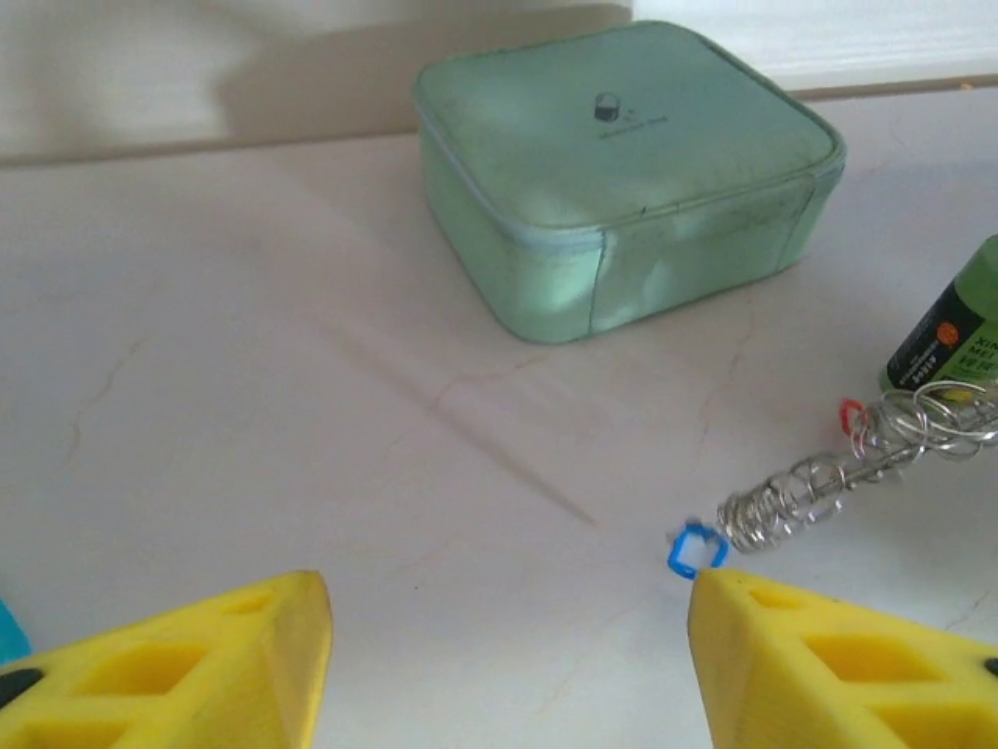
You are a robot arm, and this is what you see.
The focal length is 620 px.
Lining my fingers up with the green cylinder at (955, 342) takes a sideways move of 24.5 cm to the right.
Only counting the approach direction, the green cylinder at (955, 342) is forward of the fingertip plane by 23.9 cm.
The distance separating the case at (618, 175) from the fingertips is 33.0 cm.
